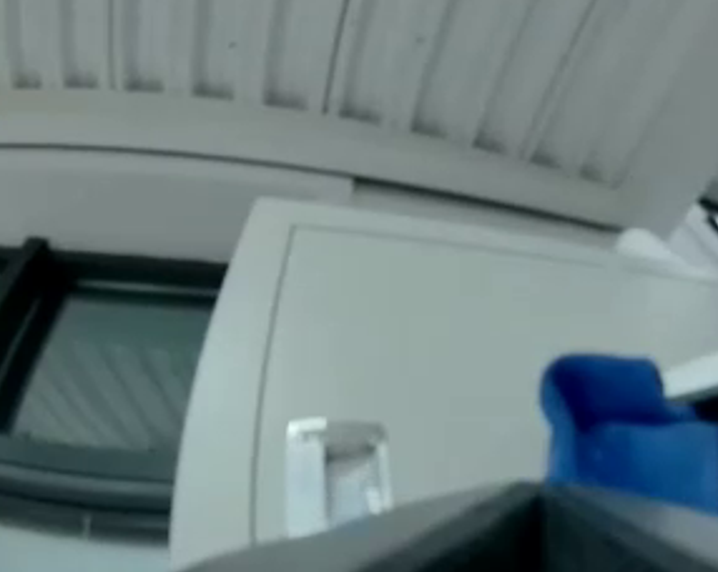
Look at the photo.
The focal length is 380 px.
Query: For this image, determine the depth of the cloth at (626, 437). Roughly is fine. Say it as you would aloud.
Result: Twelve centimetres.
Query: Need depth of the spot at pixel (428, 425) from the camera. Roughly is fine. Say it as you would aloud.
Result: Eighteen centimetres.
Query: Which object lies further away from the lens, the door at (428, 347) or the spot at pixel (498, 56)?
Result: The spot at pixel (498, 56).
